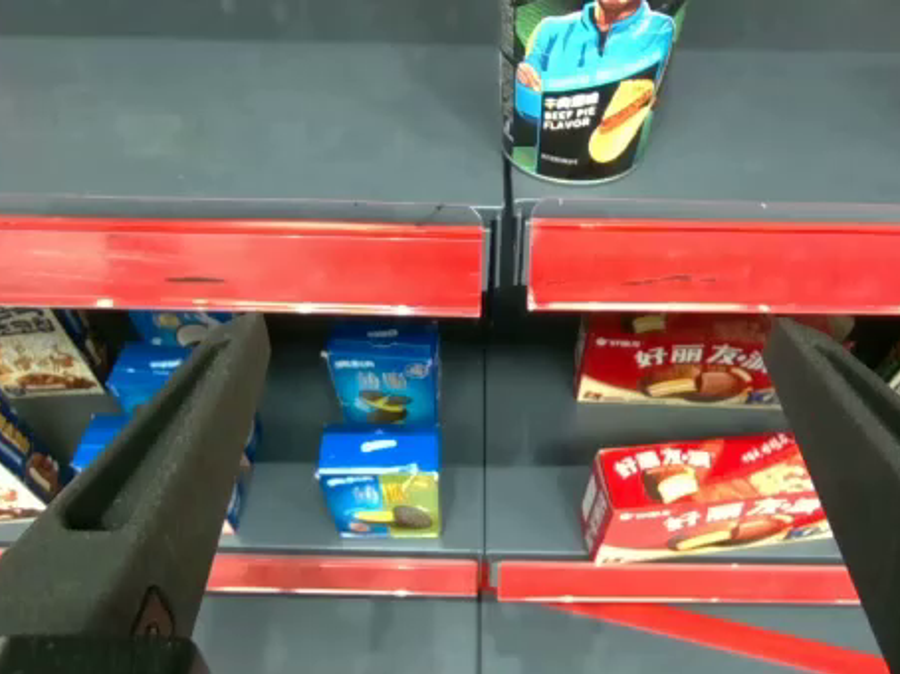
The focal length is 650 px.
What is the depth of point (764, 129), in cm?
33.1
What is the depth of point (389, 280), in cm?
30.0
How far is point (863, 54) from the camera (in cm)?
37.2
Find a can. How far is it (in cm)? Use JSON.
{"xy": [585, 48], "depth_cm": 25.9}
